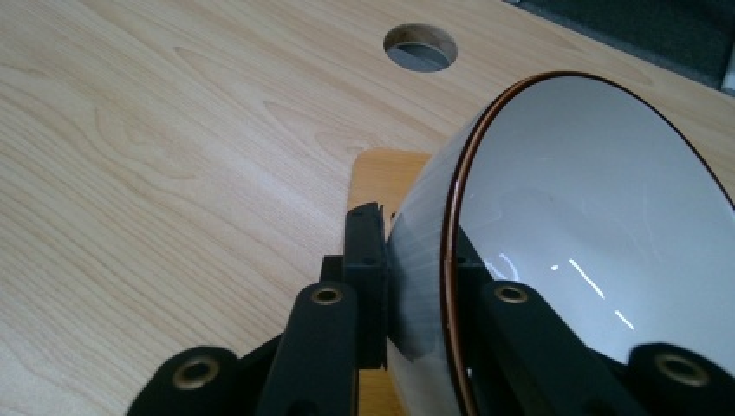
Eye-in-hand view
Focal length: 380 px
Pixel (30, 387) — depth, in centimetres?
14.2
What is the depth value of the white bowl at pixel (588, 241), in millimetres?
136
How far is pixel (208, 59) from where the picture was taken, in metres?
0.232
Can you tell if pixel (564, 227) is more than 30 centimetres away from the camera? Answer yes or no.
no
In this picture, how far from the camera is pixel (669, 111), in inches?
9.2
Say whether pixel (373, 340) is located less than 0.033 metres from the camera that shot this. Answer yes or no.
no
